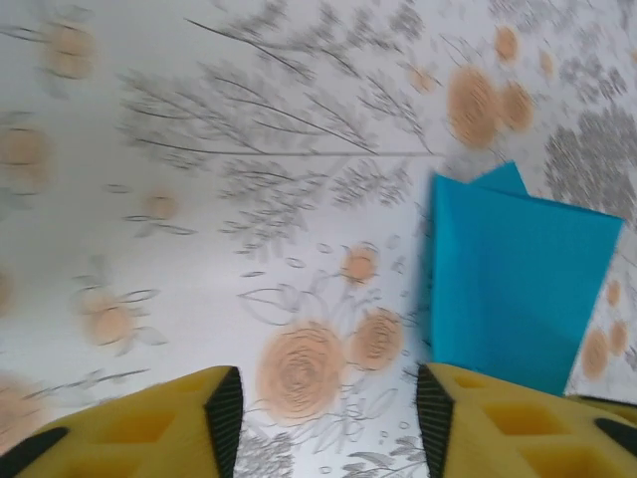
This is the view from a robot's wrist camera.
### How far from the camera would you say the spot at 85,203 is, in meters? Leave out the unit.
0.124

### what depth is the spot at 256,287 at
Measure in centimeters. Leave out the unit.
15.5

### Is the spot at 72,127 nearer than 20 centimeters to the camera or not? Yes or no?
yes

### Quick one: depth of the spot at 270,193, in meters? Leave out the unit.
0.158

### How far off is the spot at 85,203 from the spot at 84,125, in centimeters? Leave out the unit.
2.5

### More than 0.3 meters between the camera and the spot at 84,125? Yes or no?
no

